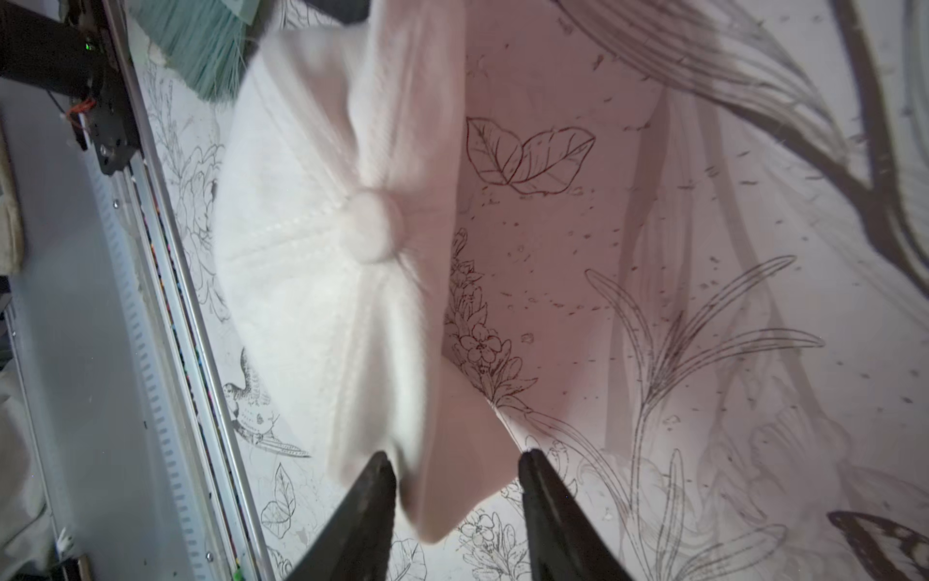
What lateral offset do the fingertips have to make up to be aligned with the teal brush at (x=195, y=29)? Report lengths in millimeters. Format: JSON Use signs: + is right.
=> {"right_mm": -193}
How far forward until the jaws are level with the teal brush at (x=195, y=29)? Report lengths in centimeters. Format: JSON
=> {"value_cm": 22.5}
